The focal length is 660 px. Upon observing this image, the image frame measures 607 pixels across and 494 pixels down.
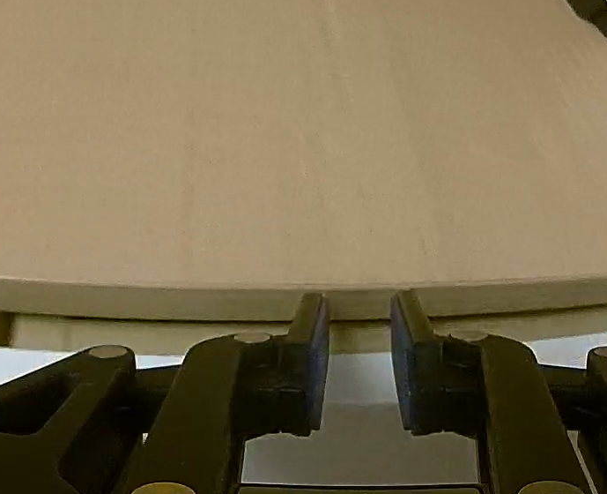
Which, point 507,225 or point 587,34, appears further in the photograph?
point 587,34

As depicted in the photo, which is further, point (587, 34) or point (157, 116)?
point (587, 34)

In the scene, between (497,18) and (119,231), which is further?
(497,18)

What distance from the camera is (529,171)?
22.9 centimetres

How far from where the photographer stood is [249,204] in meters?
0.199

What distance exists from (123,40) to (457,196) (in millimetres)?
138

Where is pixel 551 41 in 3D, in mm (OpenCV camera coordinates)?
(120, -97, 290)

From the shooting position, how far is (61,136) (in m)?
0.203

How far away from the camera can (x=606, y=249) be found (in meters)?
0.211

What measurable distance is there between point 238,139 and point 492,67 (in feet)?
0.403

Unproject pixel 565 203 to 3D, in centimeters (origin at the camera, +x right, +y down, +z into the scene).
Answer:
(9.3, -1.4, 22.2)

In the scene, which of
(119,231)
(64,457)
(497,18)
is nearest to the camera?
(64,457)

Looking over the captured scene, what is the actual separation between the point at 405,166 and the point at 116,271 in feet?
0.337

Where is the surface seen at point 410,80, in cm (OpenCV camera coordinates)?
(4.2, -6.5, 25.1)

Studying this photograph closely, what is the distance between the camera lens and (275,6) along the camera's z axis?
0.268m

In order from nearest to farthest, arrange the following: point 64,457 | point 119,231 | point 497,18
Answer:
point 64,457, point 119,231, point 497,18

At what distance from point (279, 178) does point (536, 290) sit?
0.295ft

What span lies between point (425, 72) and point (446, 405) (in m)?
0.185

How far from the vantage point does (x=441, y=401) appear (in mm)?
98

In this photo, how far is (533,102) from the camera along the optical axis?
10.06 inches

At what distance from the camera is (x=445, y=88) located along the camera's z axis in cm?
25.1

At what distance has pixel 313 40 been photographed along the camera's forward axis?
0.841 feet

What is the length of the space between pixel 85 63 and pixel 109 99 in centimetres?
2.3
